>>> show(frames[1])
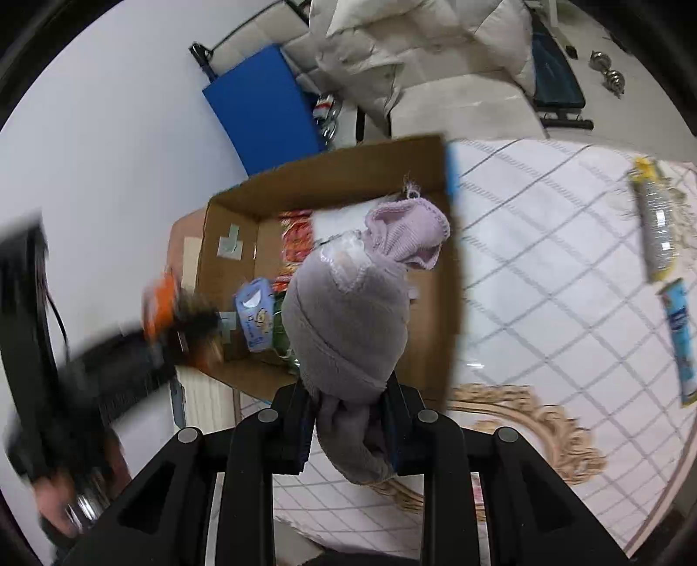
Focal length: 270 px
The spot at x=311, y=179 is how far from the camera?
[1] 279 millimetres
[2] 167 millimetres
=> [1]
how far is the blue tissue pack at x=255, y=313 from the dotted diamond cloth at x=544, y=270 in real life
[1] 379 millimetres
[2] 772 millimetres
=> [1]
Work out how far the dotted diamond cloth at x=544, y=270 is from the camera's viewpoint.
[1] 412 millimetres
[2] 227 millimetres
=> [2]
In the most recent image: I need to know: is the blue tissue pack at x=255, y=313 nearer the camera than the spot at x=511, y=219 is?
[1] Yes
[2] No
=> [2]
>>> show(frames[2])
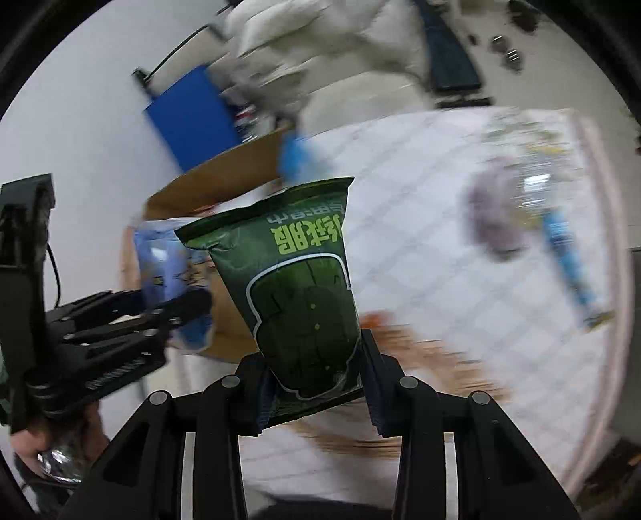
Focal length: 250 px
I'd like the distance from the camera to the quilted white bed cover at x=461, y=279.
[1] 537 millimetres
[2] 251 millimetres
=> [2]
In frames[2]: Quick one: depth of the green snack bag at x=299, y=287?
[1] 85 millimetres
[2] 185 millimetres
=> [1]
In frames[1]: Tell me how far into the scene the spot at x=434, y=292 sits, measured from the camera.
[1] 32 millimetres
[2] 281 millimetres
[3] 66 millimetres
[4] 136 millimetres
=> [2]
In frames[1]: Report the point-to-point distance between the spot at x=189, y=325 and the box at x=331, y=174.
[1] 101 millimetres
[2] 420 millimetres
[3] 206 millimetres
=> [3]
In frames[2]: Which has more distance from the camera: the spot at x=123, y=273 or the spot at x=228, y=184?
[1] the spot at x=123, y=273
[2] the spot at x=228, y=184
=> [1]
